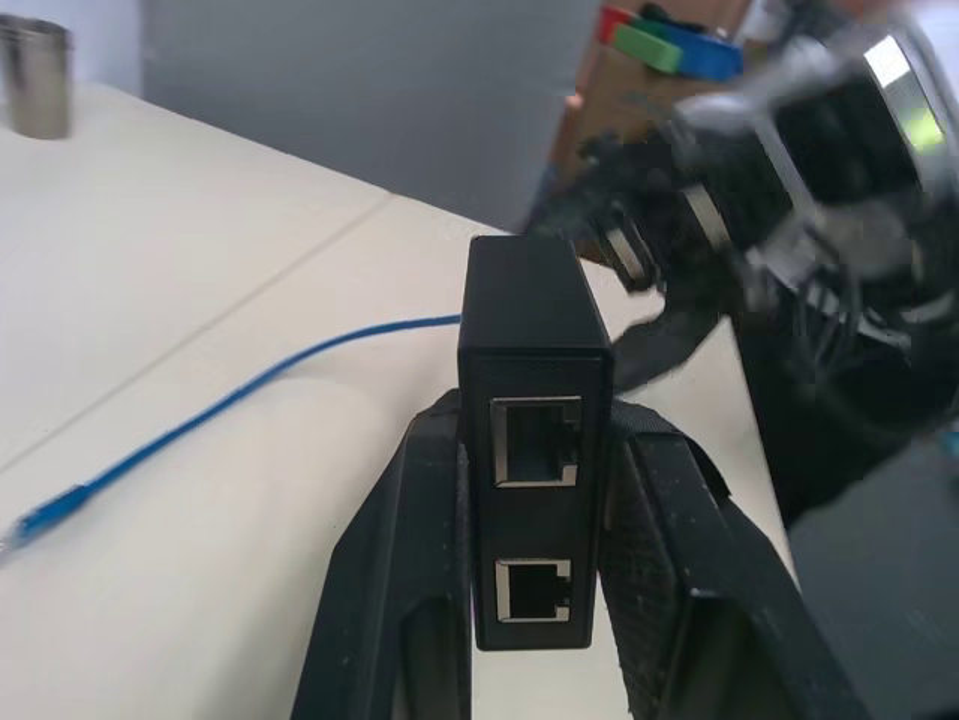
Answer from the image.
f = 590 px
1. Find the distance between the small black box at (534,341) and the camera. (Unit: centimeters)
7.6
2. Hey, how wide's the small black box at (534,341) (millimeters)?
18
